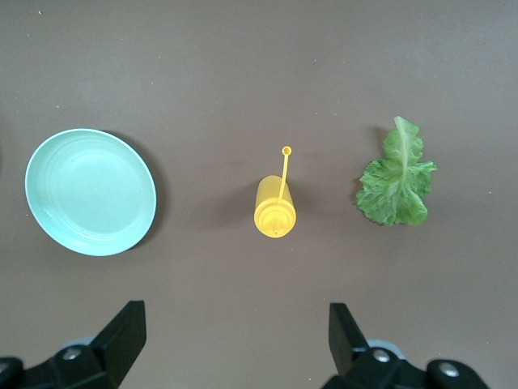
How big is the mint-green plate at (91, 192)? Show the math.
Real size ≈ 19.8 cm
Edges: (42, 143), (139, 240)
Size in the image = √((139 - 42)² + (240 - 143)²) = 137 px
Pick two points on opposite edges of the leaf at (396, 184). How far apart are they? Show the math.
Real size ≈ 15.8 cm
Edges: (387, 224), (410, 123)
Size in the image = √((410 - 387)² + (224 - 123)²) = 104 px
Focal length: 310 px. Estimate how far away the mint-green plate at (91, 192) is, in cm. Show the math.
Depth = focal length × real size / size in the image = 310 × 19.8 / 137 = 44.8 cm
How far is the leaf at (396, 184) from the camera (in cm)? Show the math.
Depth = focal length × real size / size in the image = 310 × 15.8 / 104 = 47.1 cm
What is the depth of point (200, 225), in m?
0.507
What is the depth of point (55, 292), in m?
0.543
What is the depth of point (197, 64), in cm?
44.7
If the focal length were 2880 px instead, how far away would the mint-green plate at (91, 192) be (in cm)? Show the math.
Depth = focal length × real size / size in the image = 2880 × 19.8 / 137 = 416.2 cm
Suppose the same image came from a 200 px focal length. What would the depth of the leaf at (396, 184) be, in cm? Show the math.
Depth = focal length × real size / size in the image = 200 × 15.8 / 104 = 30.4 cm
